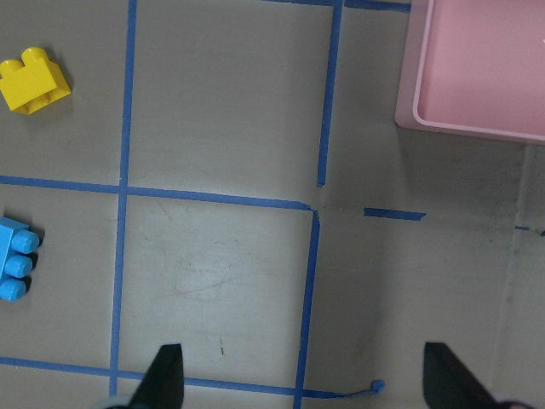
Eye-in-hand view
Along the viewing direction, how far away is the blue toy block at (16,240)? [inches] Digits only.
18.4
